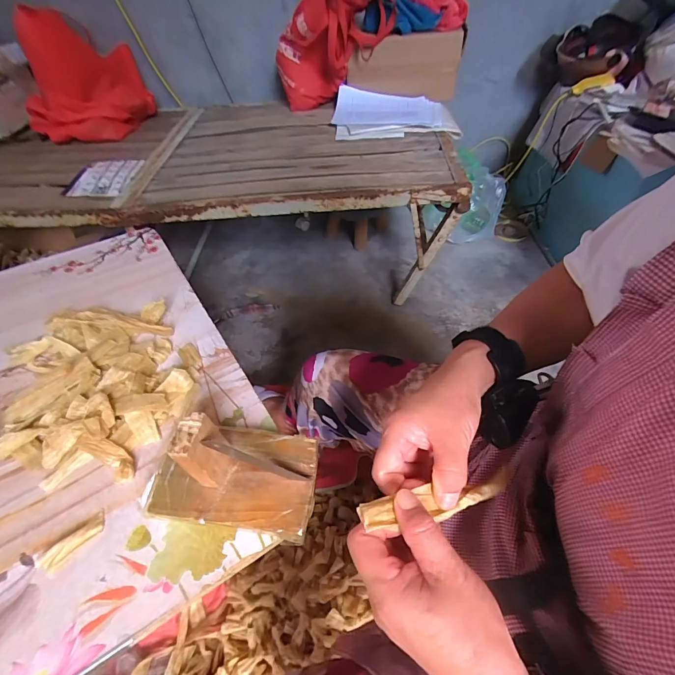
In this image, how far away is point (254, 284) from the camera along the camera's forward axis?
4.018ft

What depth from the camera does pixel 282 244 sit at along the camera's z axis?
1324 millimetres

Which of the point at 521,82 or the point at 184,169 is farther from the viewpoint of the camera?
the point at 521,82

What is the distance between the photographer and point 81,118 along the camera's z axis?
112.3 centimetres

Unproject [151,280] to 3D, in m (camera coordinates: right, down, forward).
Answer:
(-0.285, -0.088, 0.563)

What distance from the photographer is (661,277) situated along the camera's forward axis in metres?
0.213

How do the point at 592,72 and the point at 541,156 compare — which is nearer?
the point at 592,72

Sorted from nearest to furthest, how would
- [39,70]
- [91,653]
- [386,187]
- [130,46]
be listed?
[91,653]
[386,187]
[39,70]
[130,46]

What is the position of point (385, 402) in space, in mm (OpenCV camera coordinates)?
(58, 77, 439)

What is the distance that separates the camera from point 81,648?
0.270 m

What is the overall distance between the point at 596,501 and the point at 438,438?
102 millimetres

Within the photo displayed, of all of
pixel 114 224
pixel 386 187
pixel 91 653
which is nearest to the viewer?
pixel 91 653

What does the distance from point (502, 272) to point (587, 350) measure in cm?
96.4

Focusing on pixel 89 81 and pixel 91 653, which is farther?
pixel 89 81

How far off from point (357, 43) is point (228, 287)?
76.3 centimetres

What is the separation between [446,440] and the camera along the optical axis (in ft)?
0.870

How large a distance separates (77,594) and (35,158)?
132.2 cm

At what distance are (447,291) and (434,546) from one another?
3.247ft

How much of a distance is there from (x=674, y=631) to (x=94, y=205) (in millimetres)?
1205

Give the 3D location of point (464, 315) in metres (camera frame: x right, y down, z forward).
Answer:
(0.370, -0.065, 1.073)

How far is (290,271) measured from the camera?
1.233 m

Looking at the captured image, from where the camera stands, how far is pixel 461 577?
0.703 ft

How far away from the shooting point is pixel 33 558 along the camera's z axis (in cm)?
30.7
